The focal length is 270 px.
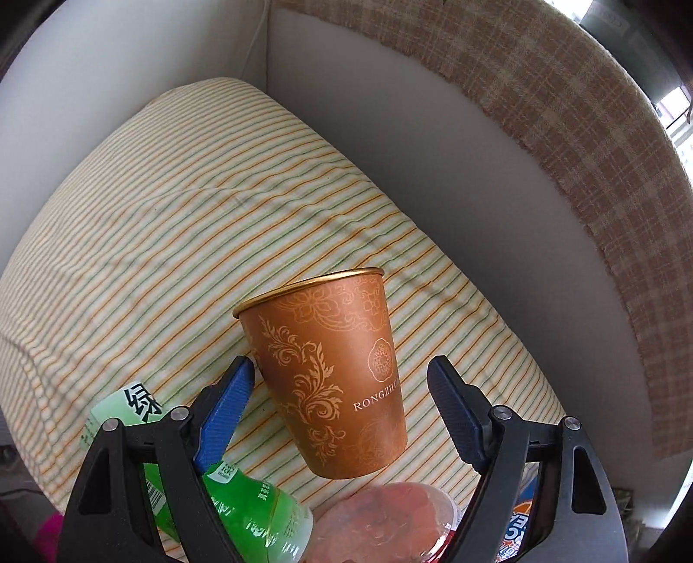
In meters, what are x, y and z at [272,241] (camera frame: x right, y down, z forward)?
(-0.044, -0.030, 0.164)

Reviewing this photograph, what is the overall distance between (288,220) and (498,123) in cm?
19.0

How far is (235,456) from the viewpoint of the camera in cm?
12.4

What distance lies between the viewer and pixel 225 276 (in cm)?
15.3

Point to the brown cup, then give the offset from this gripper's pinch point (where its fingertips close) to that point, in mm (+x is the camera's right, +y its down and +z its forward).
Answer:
(329, 368), offset (-5, -8, -37)

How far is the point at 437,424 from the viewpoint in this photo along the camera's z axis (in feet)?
0.50

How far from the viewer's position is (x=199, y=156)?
17.2cm

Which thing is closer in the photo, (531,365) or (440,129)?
(531,365)

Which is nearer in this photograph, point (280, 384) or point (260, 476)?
point (280, 384)

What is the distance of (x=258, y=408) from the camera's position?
136 mm

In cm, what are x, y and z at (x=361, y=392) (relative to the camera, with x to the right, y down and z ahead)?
(0.7, 3.9, 9.5)

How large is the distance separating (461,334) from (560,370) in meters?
0.25

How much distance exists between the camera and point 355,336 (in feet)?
0.32

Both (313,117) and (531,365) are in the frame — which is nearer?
(531,365)

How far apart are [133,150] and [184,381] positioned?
209 millimetres

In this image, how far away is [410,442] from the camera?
0.14m

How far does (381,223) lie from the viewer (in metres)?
0.18

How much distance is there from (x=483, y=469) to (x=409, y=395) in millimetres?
96
